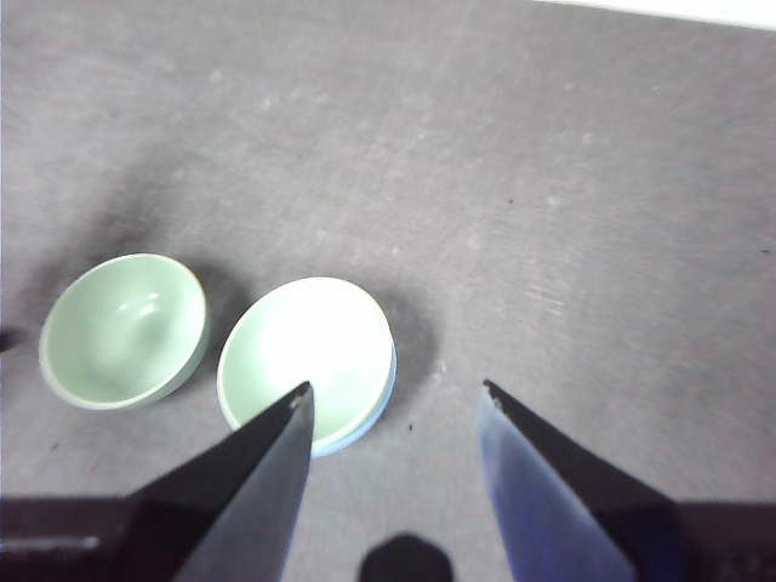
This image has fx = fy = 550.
Operator: Set the gripper width for the lone bowl near [123, 329]: how wide is it? Use millimetres. Roughly is fine.
Robot: around 135 millimeters
Operator: From the camera, how far is the lone bowl near [123, 329]? Use millimetres. Roughly is fine.
Robot: around 495 millimeters
